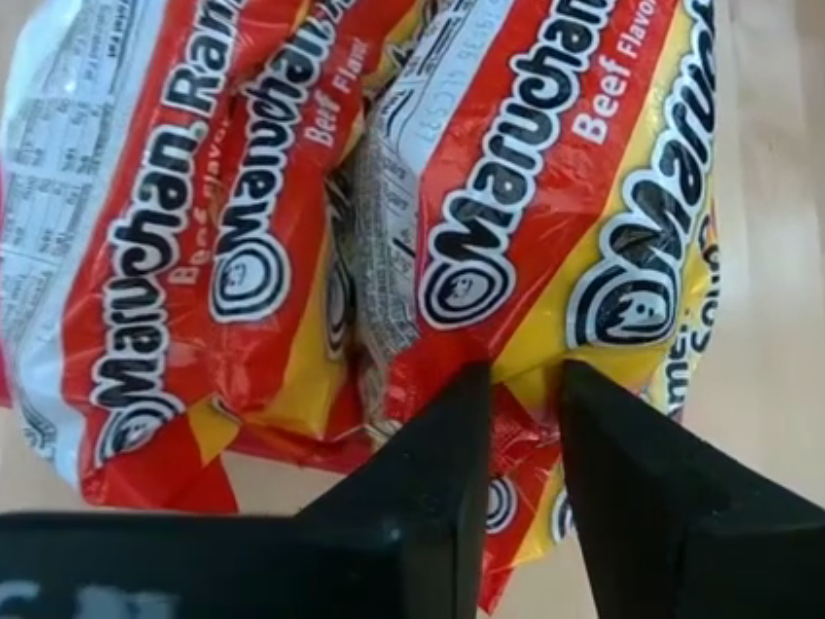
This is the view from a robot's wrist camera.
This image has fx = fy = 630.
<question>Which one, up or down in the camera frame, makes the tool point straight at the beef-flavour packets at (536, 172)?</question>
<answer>up</answer>
